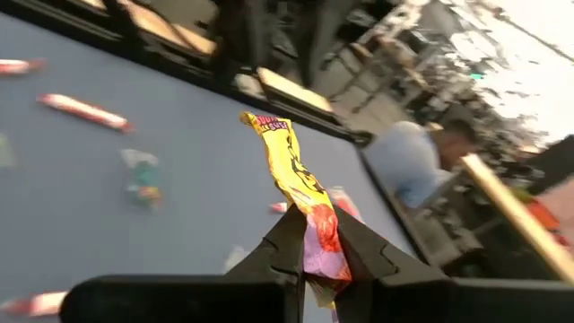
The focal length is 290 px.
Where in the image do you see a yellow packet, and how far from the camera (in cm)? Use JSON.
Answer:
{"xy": [296, 193], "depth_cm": 8.8}

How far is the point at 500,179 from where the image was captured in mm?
2534

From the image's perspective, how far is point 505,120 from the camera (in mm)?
3615

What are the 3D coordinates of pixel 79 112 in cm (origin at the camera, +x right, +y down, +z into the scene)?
(-20.7, -5.0, 28.3)

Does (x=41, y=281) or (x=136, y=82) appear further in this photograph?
(x=136, y=82)

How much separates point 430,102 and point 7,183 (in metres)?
4.449

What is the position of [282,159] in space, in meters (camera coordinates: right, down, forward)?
(-0.002, -0.001, 0.096)

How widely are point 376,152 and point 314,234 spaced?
1.458 m

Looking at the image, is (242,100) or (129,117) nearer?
(129,117)

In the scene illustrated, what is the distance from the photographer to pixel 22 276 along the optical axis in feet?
0.605

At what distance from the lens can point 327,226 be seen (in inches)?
3.35

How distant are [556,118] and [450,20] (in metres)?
1.830

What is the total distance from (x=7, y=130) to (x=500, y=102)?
15.184 ft

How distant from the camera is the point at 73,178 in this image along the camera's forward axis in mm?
244

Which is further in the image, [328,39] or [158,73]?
[158,73]

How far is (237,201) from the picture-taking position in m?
0.347

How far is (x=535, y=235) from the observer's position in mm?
1651

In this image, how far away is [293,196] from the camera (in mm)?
86
